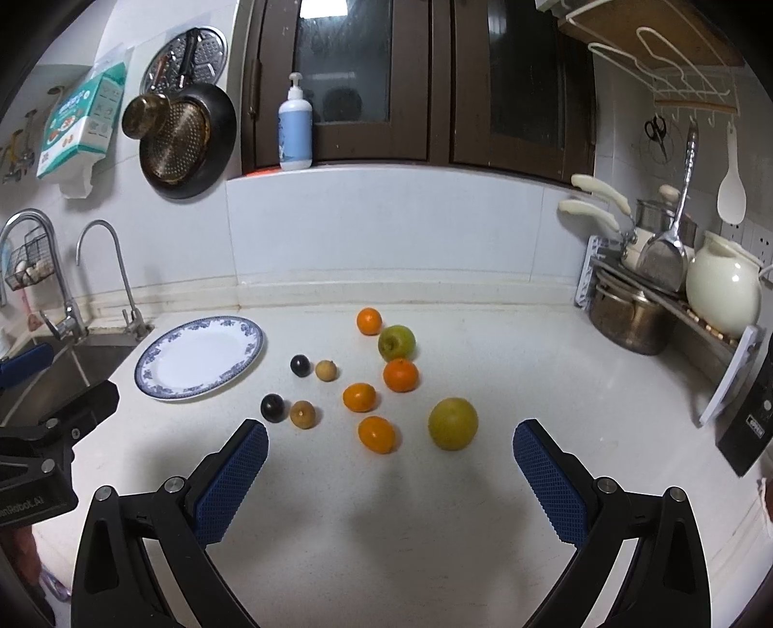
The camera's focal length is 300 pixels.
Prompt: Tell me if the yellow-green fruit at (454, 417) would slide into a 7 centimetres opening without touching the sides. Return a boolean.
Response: True

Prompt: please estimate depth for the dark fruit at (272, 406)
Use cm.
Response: Roughly 28.7 centimetres

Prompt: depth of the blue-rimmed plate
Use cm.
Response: Roughly 38.6 centimetres

